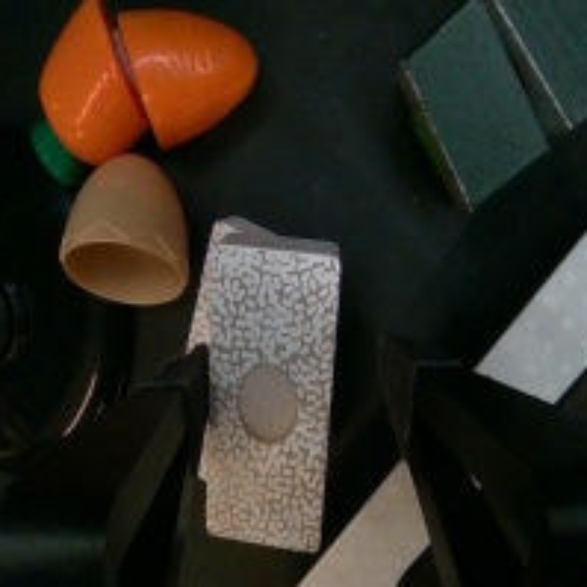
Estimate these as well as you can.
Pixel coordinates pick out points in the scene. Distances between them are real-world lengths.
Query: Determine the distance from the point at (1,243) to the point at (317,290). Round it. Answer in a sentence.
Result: I'd say 0.13 m.
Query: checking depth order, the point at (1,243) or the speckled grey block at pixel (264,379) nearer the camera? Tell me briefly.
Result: Looks like the speckled grey block at pixel (264,379).
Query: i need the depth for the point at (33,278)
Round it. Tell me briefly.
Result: 0.17 m or so.
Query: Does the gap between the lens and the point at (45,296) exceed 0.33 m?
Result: no
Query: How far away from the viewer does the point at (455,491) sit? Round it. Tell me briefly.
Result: About 0.11 m from the camera.
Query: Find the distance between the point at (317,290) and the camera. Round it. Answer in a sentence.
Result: Its depth is about 0.14 m.
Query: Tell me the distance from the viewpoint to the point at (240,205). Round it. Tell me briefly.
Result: Approximately 0.17 m.
